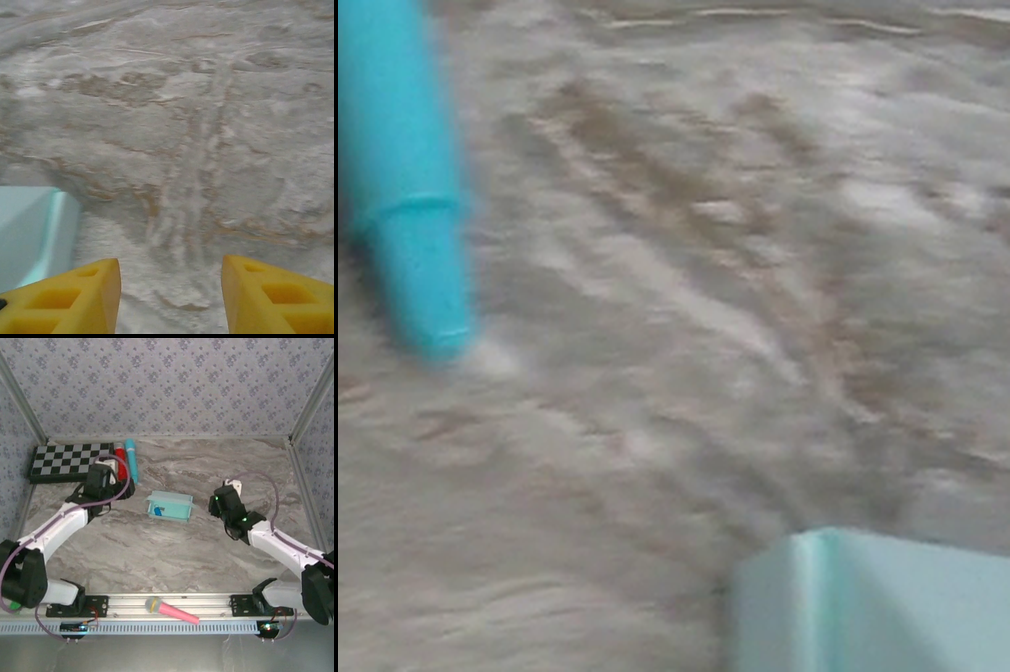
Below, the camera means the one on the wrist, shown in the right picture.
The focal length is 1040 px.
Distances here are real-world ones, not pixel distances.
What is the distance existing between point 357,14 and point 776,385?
0.506 feet

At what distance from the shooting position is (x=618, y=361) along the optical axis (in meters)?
0.288

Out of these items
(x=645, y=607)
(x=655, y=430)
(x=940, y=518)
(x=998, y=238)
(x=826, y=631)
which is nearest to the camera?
(x=826, y=631)

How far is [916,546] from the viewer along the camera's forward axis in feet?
0.819

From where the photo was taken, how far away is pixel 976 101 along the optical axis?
0.393m

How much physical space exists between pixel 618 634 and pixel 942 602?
77 millimetres

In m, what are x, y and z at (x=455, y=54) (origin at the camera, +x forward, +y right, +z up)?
(0.308, -0.066, 0.085)

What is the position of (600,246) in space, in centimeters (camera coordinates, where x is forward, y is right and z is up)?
(30.2, -2.2, 2.6)

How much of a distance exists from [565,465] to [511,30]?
140 mm

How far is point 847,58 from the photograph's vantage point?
37.6 centimetres

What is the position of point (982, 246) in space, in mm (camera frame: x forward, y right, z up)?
(364, 100, 29)

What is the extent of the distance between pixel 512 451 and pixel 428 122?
87mm

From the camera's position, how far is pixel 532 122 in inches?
12.20

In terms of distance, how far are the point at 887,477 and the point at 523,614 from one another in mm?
118

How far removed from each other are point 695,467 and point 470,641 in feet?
0.259

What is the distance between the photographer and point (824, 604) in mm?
240

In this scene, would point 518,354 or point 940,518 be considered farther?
point 940,518

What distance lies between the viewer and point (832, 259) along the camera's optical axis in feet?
1.100

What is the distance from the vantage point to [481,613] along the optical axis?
244mm

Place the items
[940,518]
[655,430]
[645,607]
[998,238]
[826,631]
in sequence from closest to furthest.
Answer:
[826,631] → [645,607] → [655,430] → [940,518] → [998,238]

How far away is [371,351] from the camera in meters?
0.258

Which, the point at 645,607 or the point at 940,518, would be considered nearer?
the point at 645,607

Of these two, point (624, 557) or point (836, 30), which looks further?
point (836, 30)
